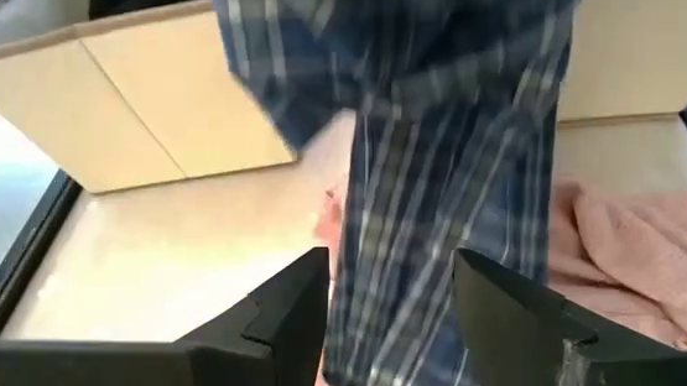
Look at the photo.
[request] I need to know: is the spot at pixel [41, 8] nearer the camera than the spot at pixel [556, 306] is? Answer yes or no.
[reply] No.
[request] how far away is the spot at pixel [682, 277] from the spot at pixel [251, 162]
Give it in cm. Tell me briefly.
[reply] They're about 42 cm apart.
[request] Tell me the distance between the spot at pixel [136, 229] and the spot at pixel [556, 306]. Give it in cm. Tell me briefly.
[reply] Around 50 cm, point to point.
[request] How far is the spot at pixel [99, 323] from where the picture was taken? Give it in cm. Tell me briefly.
[reply] About 41 cm from the camera.
[request] Please report the distance between the lens and the spot at pixel [136, 229]. Give it in cm. Tell me briefly.
[reply] About 48 cm from the camera.
[request] Find the depth of the spot at pixel [682, 277]. Give it in cm. Tell me briefly.
[reply] I'd say 27 cm.
[request] How far is the spot at pixel [88, 265] from the spot at pixel [41, 8]? Give it in cm. Tell me briefly.
[reply] About 31 cm, straight-line.
[request] i need the depth for the spot at pixel [88, 265]
Give it in cm. Tell me briefly.
[reply] About 46 cm from the camera.
